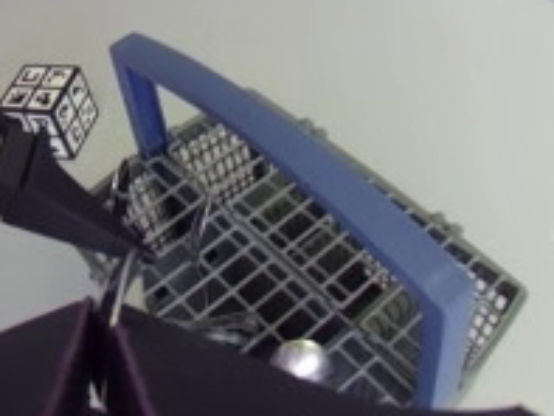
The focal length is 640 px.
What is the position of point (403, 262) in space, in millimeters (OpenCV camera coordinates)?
(43, 18, 211)

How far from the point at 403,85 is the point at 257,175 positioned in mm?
246

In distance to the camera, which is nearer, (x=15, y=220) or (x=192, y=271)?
(x=15, y=220)

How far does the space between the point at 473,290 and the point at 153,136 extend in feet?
0.709

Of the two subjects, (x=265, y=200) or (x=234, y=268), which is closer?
(x=234, y=268)

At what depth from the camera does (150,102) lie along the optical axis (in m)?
0.339

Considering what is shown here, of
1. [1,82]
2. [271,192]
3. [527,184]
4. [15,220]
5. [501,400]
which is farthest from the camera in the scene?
[1,82]

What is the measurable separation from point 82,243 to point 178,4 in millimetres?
450

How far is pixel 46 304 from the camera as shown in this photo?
0.454 m

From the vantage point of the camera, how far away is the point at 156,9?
67.1 cm

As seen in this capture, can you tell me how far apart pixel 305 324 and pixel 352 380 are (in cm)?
4.1

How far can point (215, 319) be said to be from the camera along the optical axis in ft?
1.003

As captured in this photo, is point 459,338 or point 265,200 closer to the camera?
point 459,338

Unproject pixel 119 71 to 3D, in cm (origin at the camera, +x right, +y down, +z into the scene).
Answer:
(-7.8, -6.9, 31.1)

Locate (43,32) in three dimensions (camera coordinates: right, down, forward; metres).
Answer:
(-0.260, -0.200, 0.671)

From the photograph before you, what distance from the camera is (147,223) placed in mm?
349

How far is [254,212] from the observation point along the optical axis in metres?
0.340

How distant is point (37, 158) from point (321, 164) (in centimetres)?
12.5

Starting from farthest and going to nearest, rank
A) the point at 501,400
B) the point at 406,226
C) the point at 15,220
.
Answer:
the point at 501,400
the point at 15,220
the point at 406,226

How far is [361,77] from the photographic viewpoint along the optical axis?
0.571m

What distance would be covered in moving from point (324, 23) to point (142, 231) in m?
0.360

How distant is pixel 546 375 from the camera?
0.388 m

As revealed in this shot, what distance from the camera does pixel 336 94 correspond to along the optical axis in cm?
56.1
